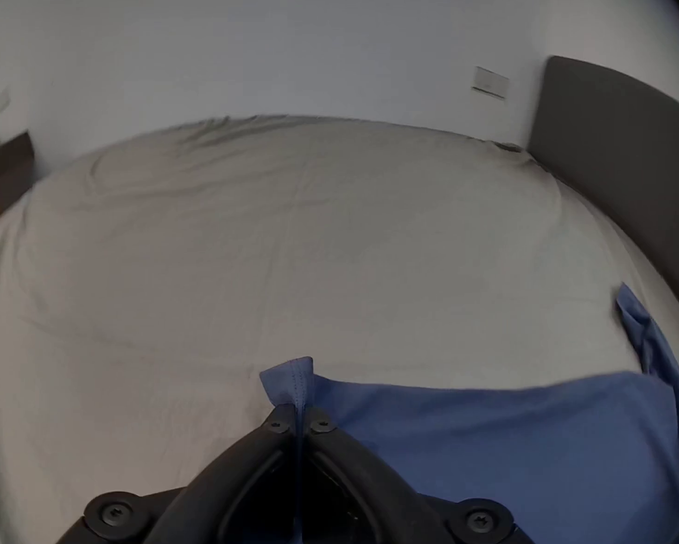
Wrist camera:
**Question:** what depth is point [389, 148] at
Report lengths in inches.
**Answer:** Roughly 22.2in from the viewpoint.

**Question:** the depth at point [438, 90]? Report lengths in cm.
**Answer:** The depth is 80.4cm.

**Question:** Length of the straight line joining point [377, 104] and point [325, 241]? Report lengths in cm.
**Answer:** It comes to 82.1cm.

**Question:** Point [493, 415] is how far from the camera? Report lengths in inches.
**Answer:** Point [493, 415] sits about 5.6in away.

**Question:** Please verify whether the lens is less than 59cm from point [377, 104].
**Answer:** No

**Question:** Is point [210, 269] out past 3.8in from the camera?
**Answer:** Yes

